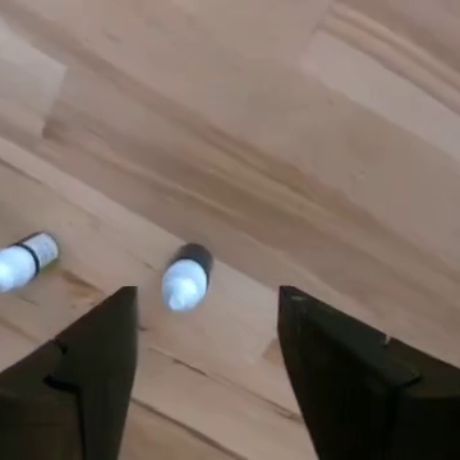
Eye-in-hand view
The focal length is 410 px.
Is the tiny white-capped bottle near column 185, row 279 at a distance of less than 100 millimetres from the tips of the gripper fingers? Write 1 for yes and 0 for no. 1
